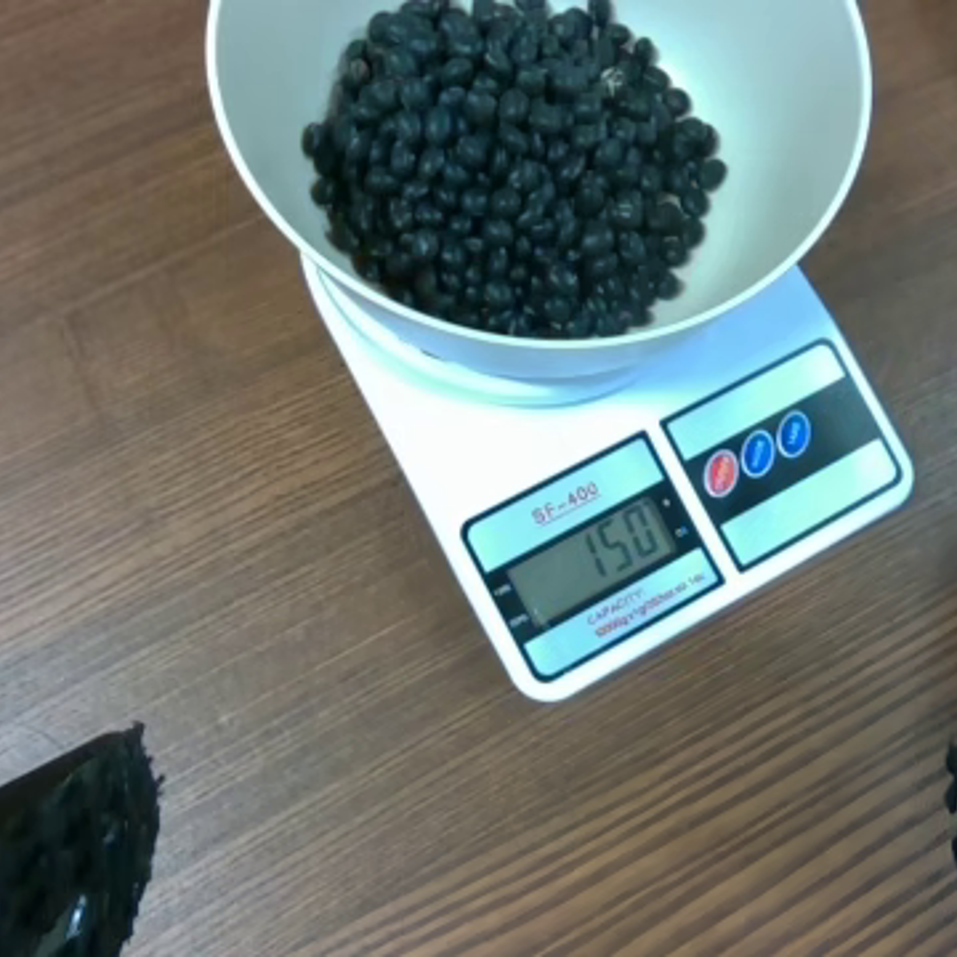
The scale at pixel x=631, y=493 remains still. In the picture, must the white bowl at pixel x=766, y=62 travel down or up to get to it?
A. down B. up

A

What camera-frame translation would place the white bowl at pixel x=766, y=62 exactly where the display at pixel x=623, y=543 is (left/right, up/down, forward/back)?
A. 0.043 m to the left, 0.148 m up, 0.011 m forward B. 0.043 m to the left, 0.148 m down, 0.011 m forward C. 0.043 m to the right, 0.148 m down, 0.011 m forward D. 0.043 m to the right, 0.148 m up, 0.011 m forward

B

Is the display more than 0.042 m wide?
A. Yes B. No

B

